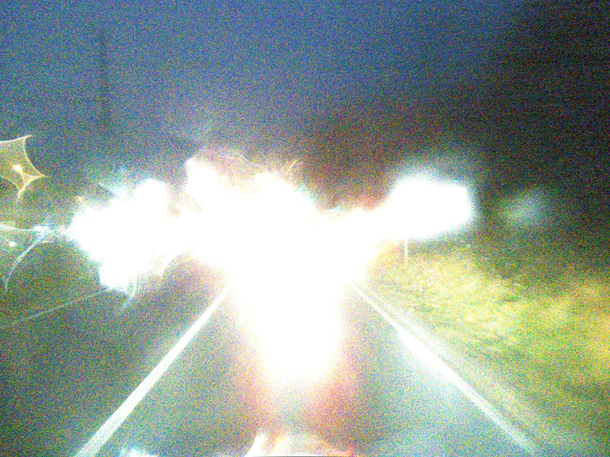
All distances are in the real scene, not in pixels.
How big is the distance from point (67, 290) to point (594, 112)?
1361 cm

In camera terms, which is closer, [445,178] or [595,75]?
[595,75]

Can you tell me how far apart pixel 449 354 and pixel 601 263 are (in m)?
3.78

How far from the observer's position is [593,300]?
311 inches

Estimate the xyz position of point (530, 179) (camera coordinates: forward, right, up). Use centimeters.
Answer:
(1682, 616, 127)

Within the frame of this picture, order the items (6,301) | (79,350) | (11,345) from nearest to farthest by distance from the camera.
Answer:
(79,350) < (11,345) < (6,301)

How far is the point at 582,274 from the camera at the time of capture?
954cm

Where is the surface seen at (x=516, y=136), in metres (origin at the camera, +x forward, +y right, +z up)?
(16.85, 5.76, 2.38)

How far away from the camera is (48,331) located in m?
9.27

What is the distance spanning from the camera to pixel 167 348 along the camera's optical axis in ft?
25.1

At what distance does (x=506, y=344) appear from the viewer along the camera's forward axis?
302 inches

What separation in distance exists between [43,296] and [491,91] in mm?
12315

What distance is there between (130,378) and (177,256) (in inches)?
924

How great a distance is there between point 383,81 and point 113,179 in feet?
68.5

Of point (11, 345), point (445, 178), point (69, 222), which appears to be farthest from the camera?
point (69, 222)

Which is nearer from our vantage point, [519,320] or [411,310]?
[519,320]

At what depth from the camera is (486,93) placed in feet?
55.5

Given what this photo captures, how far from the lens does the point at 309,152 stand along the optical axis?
13.7 meters

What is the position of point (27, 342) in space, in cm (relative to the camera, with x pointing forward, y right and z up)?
(827, -374, -147)

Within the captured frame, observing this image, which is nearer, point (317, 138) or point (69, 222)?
point (317, 138)

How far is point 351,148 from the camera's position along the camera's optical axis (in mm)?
17555

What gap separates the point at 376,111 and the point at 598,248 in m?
7.73

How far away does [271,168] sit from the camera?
45.1 ft
